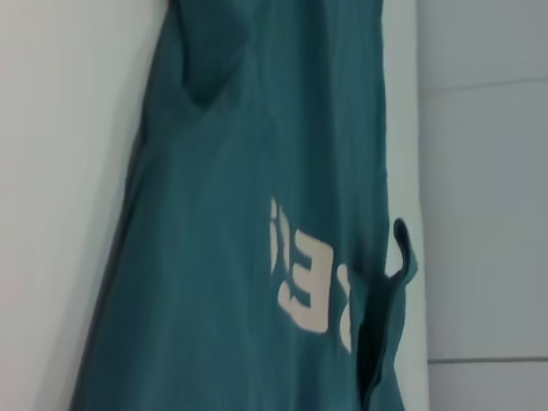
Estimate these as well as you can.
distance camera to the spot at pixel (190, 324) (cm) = 28
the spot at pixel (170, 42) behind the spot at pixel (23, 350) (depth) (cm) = 10
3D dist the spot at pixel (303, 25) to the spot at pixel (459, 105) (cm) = 68
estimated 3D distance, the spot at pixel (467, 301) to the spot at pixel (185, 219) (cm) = 81
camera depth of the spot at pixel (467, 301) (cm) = 104
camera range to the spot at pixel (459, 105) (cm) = 114
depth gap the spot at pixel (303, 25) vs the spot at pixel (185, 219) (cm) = 22
